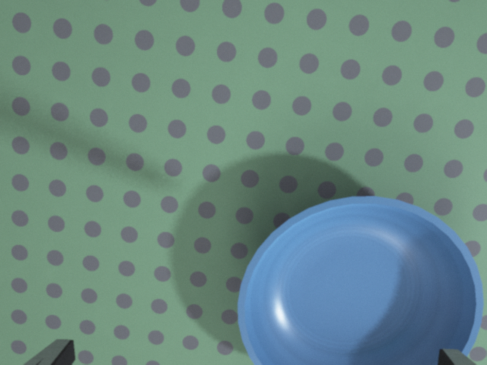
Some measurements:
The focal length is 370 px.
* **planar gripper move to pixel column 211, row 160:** Left: 2.0cm and up: 4.9cm
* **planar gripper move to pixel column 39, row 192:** Left: 10.2cm and up: 3.3cm
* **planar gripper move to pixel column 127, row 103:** Left: 5.7cm and up: 7.4cm
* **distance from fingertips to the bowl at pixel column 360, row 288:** 8.2cm
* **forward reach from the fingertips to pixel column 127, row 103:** 6.8cm
